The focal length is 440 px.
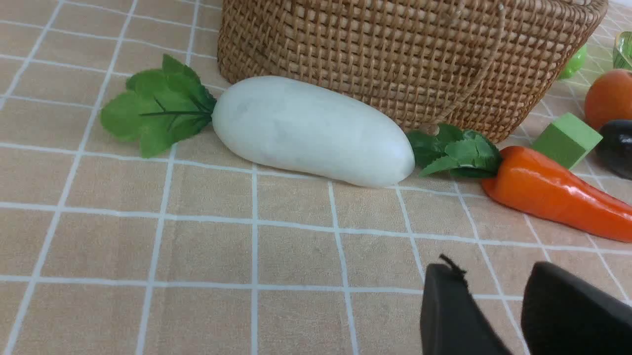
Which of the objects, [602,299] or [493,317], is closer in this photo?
[602,299]

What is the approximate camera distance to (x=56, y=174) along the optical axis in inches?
9.61

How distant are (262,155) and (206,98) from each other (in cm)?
6.4

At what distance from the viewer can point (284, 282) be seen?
0.24m

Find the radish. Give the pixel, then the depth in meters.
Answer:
(311, 131), 0.268 meters

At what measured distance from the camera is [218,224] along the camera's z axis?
253 millimetres

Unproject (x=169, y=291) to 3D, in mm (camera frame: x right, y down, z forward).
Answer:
(-72, 52, 216)

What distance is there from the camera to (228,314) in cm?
21.6

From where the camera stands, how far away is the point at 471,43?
27.8cm

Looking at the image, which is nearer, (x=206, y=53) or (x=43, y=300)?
(x=43, y=300)

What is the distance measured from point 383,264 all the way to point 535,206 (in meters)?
0.14

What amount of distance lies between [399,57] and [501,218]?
0.15 meters

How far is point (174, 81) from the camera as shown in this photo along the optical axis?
0.30 metres

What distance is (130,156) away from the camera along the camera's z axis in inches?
10.60

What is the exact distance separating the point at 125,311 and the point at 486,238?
234 mm

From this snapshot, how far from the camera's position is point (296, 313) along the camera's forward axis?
227mm

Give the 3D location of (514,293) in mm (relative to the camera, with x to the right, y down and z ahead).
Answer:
(124, 70, 284)
